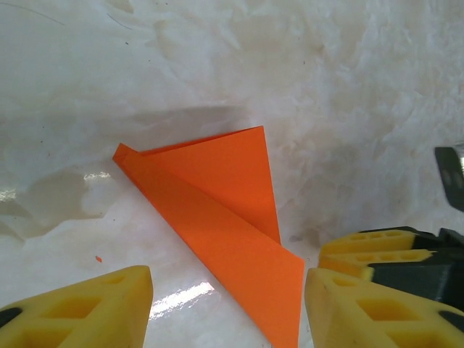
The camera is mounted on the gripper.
What is the forward (approach-axis) distance from the jaw tips to the orange paper sheet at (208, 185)?
1: 4 cm
2: 8 cm
2
Right or left: which way to slide the gripper toward the orange paper sheet?
1: left
2: right
1
